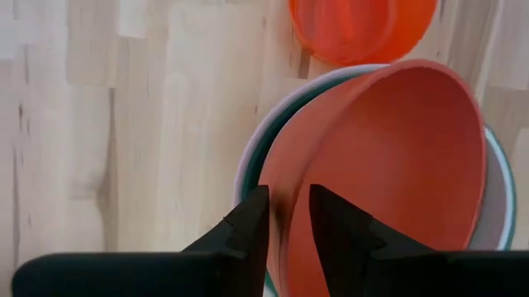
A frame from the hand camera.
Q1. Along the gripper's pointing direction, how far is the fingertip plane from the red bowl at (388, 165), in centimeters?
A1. 6

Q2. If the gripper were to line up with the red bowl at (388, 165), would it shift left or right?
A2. right

